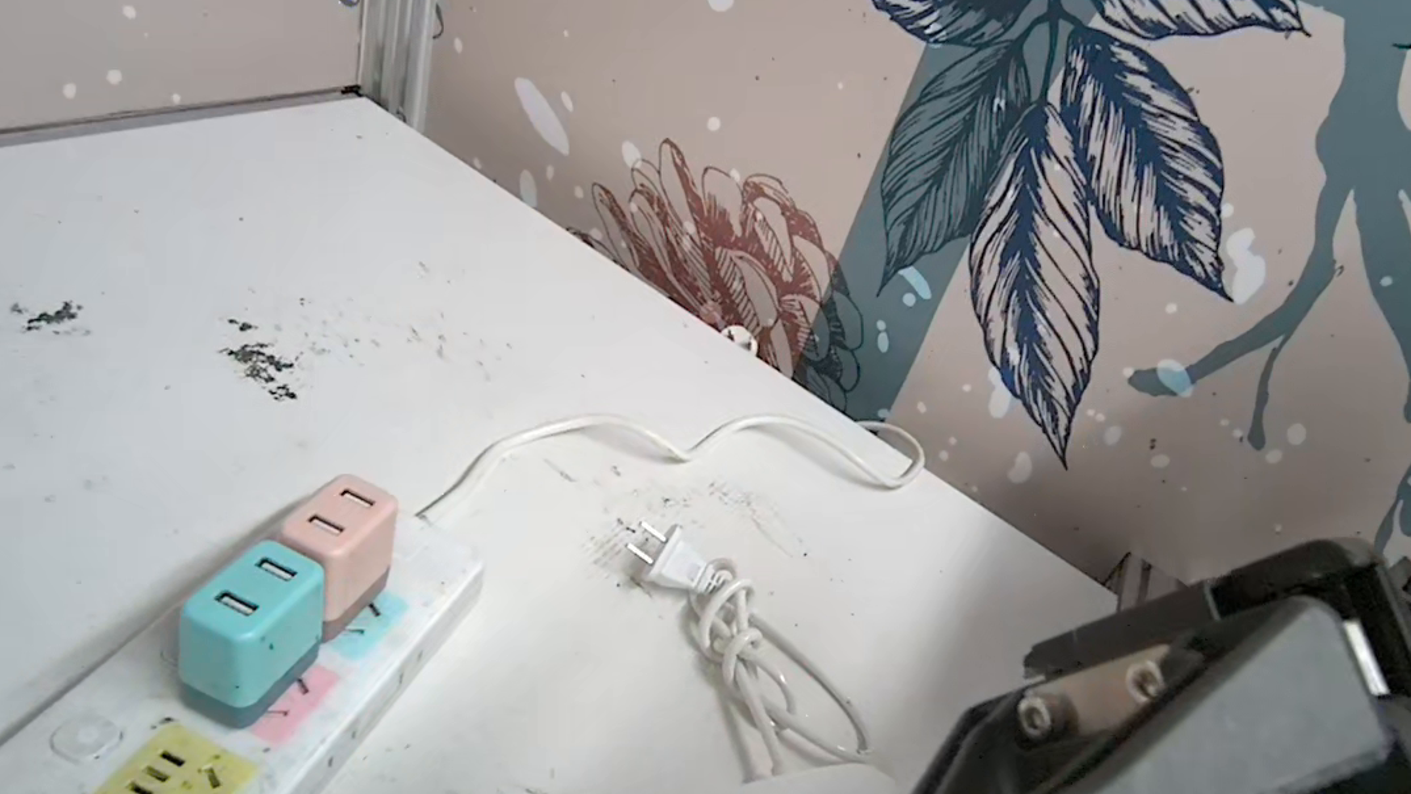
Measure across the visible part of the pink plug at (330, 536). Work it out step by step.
Physical size: about 4.0 cm
Opposite edges: (300, 506), (379, 585)
Size in the image = sqrt((379 - 300)^2 + (585 - 506)^2) = 112 px
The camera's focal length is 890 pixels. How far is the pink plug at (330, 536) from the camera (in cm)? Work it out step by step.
Distance from the camera = focal length * physical size / size in the image = 890 * 4.0 / 112 = 31.8 cm
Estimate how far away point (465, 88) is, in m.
0.760
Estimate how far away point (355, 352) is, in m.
0.508
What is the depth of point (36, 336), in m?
0.427
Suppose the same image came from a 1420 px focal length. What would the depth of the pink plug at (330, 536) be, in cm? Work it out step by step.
Distance from the camera = focal length * physical size / size in the image = 1420 * 4.0 / 112 = 50.7 cm
